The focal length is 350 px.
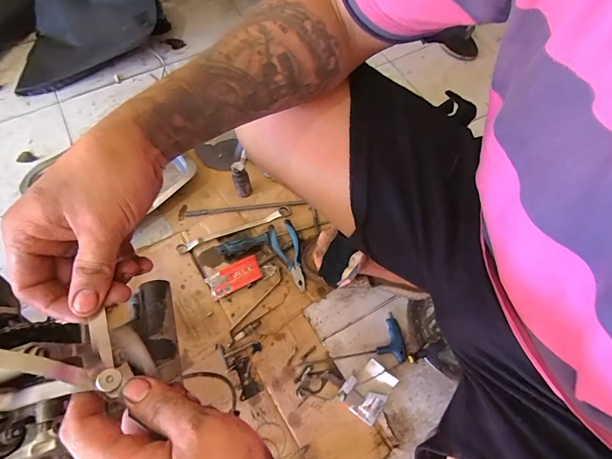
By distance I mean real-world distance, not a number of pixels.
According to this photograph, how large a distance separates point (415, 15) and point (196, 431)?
12.70 inches

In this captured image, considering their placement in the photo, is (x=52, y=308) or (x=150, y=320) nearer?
(x=52, y=308)

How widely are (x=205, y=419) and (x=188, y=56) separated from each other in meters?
1.190

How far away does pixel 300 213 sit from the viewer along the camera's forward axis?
2.659ft

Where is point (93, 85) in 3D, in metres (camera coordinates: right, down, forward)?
(-0.628, -0.425, 1.025)

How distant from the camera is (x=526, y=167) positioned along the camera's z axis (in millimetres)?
248

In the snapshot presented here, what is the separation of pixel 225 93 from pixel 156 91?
52 millimetres

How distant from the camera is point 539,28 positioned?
0.728 ft

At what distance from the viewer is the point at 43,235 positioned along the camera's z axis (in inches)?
8.34

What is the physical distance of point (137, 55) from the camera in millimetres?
1055

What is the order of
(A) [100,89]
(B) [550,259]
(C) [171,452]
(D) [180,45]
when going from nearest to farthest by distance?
(C) [171,452]
(B) [550,259]
(A) [100,89]
(D) [180,45]

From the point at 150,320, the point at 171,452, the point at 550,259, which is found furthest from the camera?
the point at 150,320

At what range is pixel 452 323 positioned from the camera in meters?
0.366

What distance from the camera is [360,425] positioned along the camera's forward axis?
629 millimetres

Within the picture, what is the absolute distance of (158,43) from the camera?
3.562 feet

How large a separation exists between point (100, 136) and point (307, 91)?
0.604ft

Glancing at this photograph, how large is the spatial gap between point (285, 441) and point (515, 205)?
56.6cm

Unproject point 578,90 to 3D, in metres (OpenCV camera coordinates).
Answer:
(0.161, -0.082, 0.205)

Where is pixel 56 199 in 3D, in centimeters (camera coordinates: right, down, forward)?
(-14.8, -1.7, 20.6)

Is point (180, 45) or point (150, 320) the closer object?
point (150, 320)

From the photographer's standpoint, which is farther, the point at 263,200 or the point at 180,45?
the point at 180,45

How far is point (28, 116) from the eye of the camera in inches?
38.26

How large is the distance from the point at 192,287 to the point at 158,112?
55.4cm
